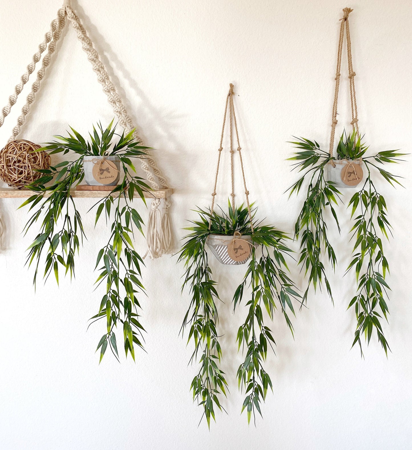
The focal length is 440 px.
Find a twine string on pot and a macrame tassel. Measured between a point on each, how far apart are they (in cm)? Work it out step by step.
Twine string on pot: at (337, 80), depth ≈ 96.6 cm
Macrame tassel: at (154, 230), depth ≈ 91.5 cm
Difference in the image plane ≈ 51.8 cm
Depth difference = 96.6 − 91.5 = 5.1 cm
Distance = √(difference in the image plane² + depth difference²) = √(51.8² + 5.1²) = 52.1 cm
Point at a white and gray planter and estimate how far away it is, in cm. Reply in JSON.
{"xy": [222, 247], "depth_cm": 87.9}
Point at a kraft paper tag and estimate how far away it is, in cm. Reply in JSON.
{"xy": [239, 249], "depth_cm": 86.5}
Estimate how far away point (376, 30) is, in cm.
98.2
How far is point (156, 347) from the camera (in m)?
1.00
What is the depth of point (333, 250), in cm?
98.8
